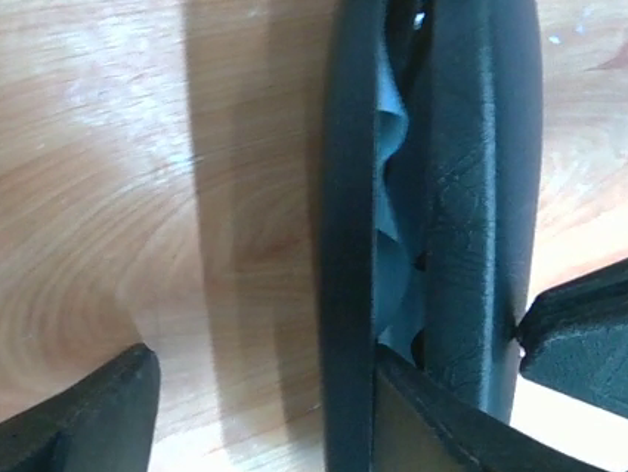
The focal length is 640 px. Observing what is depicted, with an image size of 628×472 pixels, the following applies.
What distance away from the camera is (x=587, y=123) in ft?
0.701

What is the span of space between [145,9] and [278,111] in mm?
38

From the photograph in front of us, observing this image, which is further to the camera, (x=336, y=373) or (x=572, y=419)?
(x=572, y=419)

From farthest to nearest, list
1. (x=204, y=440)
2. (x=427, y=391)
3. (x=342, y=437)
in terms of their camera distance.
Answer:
(x=204, y=440)
(x=342, y=437)
(x=427, y=391)

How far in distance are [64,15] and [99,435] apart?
7.6 cm

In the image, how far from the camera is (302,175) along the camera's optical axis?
15.8 cm

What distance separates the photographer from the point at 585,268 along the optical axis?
0.240 metres

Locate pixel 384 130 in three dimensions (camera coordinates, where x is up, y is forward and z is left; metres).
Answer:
(0.019, 0.117, -0.012)

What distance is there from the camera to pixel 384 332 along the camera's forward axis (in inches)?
5.01

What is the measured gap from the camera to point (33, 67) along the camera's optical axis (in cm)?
11.6

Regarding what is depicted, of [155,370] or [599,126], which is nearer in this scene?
[155,370]

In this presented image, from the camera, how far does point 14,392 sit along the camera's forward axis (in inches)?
5.20

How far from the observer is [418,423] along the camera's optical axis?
0.099 metres

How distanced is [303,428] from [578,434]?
15.2 centimetres

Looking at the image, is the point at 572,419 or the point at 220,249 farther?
the point at 572,419

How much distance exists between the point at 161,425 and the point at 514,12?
0.396ft

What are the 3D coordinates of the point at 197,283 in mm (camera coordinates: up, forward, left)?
(-11, 150, 28)

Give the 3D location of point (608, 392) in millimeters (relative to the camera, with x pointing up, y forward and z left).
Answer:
(-29, 120, -54)

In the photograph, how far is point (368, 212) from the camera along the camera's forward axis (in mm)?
118

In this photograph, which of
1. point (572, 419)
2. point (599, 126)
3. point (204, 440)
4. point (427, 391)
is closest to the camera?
point (427, 391)

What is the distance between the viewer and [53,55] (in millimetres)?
118

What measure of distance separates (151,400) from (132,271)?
0.100 ft

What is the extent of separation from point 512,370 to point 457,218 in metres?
0.036
